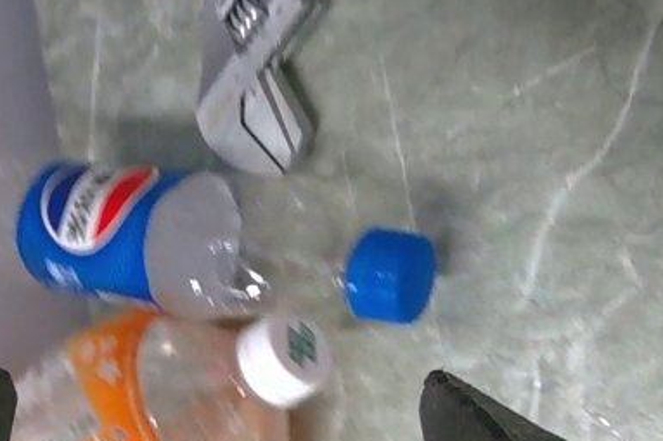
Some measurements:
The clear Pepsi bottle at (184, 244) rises 2 inches from the table.
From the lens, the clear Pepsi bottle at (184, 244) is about 10 inches away.
